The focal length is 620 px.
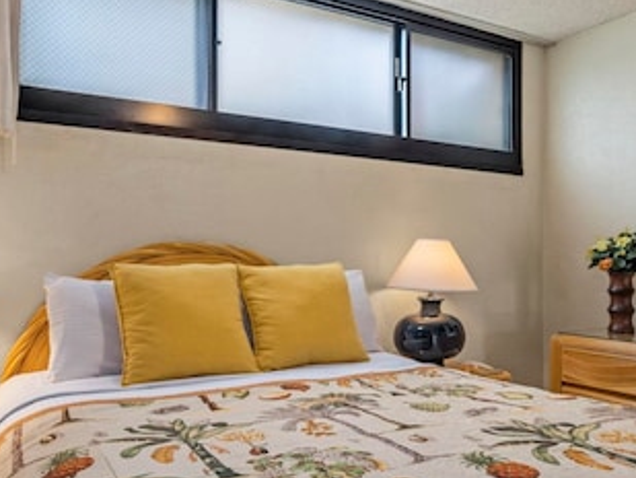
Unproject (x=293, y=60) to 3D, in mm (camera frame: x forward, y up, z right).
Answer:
(3090, 874, -119)

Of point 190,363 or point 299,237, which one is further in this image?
point 299,237

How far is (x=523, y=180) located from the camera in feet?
12.5

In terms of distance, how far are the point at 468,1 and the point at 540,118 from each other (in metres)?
1.01

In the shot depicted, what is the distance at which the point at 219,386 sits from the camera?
1.97 meters

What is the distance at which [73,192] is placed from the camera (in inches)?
97.5

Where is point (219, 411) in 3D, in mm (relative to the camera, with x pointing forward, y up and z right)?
(1638, -463, -264)

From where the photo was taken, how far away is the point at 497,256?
144 inches

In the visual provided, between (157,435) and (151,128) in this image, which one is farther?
(151,128)

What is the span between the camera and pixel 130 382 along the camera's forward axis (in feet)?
6.45

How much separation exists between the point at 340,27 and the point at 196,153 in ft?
3.58

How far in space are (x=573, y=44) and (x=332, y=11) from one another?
1.55m

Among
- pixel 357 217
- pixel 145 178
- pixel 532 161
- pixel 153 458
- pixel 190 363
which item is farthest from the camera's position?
pixel 532 161

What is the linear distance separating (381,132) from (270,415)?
206 cm

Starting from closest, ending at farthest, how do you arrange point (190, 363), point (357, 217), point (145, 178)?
point (190, 363)
point (145, 178)
point (357, 217)

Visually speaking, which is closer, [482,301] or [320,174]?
[320,174]

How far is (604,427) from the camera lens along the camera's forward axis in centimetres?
142

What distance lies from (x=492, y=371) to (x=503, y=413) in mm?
1320

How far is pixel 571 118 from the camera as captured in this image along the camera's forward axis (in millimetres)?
3712

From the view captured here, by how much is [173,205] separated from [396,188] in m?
1.21

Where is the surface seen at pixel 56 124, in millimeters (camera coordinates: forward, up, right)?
(2475, 447, -1030)

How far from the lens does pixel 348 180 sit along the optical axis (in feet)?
10.3

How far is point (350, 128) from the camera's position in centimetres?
321
